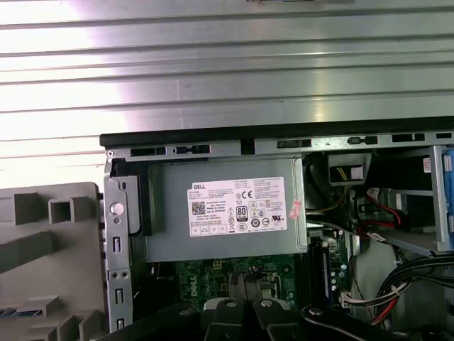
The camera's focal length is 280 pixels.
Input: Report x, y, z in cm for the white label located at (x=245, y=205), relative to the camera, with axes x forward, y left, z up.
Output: 22.5, -1.5, -2.5
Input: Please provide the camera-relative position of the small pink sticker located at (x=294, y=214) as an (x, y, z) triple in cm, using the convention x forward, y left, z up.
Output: 22.5, -5.4, -3.2
